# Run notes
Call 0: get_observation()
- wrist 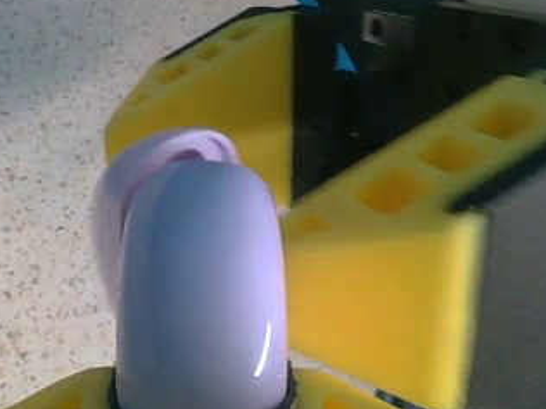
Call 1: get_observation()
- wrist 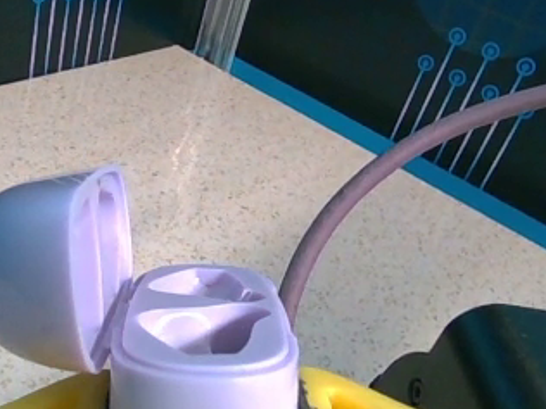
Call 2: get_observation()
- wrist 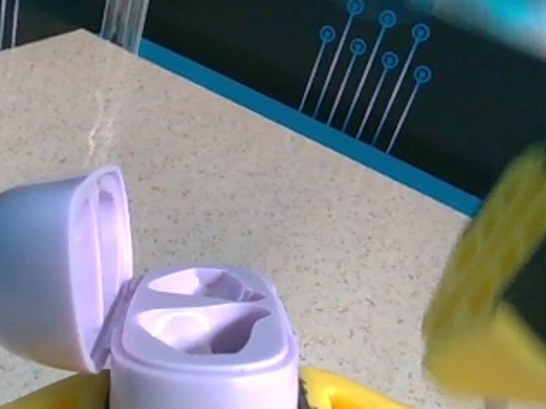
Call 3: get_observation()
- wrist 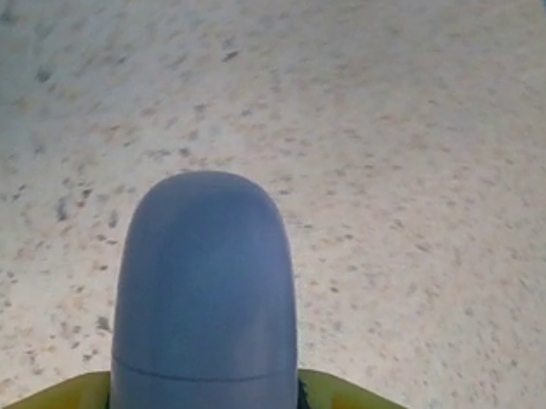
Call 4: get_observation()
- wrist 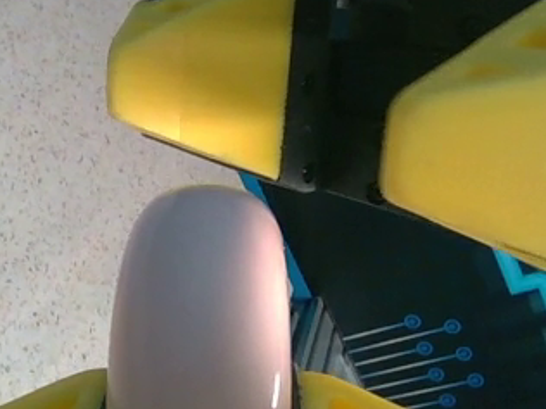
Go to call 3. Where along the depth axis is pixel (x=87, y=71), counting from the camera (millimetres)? 183 mm
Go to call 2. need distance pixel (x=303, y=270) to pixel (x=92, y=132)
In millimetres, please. 232 mm
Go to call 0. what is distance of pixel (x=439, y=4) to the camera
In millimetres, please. 165 mm
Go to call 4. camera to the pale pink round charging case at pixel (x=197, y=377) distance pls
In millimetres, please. 68 mm
